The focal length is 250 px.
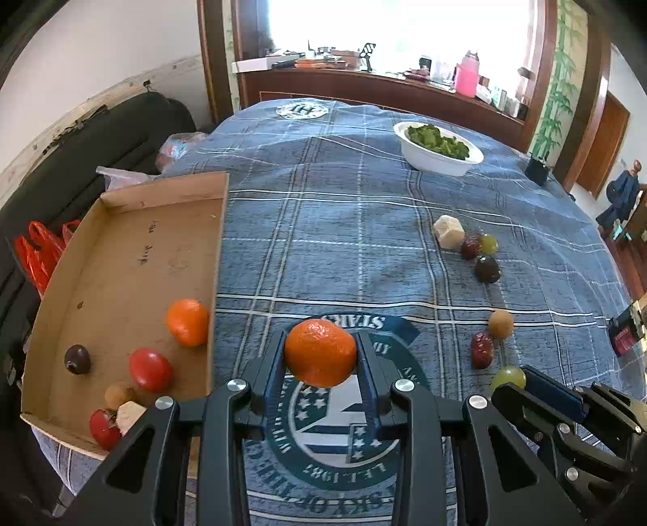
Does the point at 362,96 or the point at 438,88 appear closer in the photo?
the point at 438,88

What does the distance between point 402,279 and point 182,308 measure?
18.3 centimetres

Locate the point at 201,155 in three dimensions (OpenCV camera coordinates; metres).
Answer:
(-0.206, -0.204, 0.359)

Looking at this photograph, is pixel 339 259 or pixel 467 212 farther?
pixel 467 212

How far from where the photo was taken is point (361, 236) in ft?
0.822

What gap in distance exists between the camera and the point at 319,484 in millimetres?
115

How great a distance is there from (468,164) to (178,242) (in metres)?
0.386

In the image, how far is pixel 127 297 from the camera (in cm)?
18.5

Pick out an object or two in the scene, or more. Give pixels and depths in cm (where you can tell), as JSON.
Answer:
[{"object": "red tomato", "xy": [150, 370], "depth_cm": 13.0}, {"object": "orange mandarin", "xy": [320, 351], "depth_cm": 9.7}, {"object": "cardboard tray", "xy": [133, 251], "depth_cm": 22.0}, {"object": "dark fruit", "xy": [77, 359]}, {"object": "dark sofa", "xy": [100, 137]}]

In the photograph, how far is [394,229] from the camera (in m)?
0.257

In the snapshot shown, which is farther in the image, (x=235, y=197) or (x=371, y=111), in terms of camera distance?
(x=371, y=111)

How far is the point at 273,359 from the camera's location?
0.093m

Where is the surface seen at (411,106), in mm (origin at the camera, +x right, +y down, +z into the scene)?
(298, -552, 650)

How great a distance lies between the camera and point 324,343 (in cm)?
9.9

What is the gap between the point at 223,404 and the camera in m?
0.067

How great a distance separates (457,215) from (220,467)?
0.327m

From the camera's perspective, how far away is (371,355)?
9.6 cm

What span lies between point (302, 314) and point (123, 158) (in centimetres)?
108.9
